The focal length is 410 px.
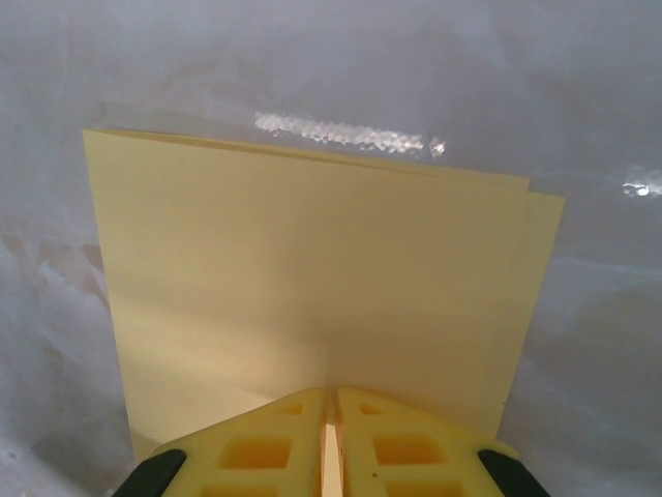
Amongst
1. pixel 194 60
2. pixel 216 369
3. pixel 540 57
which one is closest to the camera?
pixel 540 57

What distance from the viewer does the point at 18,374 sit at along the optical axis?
144mm

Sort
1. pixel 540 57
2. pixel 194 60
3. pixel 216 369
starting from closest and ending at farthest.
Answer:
pixel 540 57
pixel 194 60
pixel 216 369

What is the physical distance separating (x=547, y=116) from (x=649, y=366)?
0.045 metres

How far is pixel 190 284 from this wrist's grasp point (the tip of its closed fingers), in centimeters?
4.5

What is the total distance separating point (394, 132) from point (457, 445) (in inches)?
2.09

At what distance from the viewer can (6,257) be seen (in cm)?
12.6

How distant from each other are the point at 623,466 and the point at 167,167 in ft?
0.354

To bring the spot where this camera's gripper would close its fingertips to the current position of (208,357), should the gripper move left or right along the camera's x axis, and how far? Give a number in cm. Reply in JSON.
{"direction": "left", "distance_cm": 3.2}

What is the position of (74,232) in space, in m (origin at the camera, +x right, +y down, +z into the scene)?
(-0.070, -0.006, 0.110)

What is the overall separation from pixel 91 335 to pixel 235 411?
2.03 inches

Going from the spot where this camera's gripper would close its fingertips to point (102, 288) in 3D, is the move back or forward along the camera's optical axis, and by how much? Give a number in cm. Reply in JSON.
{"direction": "forward", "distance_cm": 1.9}

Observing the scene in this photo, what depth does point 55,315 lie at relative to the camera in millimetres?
125

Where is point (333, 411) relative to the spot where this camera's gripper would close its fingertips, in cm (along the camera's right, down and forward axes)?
(0.0, 0.2, 0.1)

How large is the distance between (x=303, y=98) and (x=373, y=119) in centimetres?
1.4

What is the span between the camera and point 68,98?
97mm

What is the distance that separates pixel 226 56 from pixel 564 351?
0.275ft

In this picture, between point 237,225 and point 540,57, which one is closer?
point 540,57

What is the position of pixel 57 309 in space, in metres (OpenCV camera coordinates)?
(-0.084, 0.017, 0.124)

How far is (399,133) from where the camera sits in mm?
71

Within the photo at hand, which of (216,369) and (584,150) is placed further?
(216,369)

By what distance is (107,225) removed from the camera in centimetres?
10.3

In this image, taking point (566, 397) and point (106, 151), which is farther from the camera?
point (106, 151)

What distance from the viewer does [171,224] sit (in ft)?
0.311

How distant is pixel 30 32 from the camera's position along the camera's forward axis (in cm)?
9.6

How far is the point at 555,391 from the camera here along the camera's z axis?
0.074m

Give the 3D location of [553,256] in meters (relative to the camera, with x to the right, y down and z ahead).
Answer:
(0.037, 0.001, 0.068)
